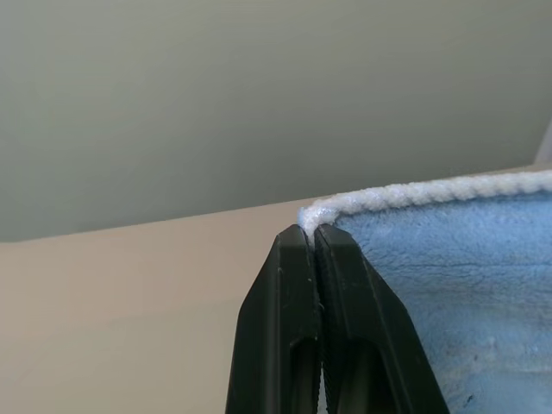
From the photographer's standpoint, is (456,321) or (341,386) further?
(456,321)

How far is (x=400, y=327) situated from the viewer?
6.3cm

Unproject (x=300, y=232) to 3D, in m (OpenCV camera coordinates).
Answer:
(0.006, 0.006, 0.090)

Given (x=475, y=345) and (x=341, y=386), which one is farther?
(x=475, y=345)

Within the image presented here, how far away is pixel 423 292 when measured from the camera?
0.106 meters

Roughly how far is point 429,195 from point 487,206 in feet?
0.066

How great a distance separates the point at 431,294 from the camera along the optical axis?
10.6 cm

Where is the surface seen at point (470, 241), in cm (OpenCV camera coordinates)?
(6.1, 1.1, 10.5)

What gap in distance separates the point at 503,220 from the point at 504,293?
24 mm

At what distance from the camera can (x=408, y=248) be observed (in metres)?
0.104

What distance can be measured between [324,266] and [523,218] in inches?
2.90

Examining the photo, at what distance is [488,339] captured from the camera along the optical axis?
0.113m

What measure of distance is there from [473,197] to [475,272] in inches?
0.94

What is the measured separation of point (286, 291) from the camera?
0.219ft

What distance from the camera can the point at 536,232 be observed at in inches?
4.11

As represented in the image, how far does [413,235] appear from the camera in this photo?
104mm

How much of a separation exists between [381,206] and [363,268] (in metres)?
0.035

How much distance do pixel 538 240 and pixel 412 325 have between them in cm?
6.9

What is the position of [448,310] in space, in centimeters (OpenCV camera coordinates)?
(5.5, 3.3, 10.8)

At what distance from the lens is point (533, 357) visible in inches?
4.48
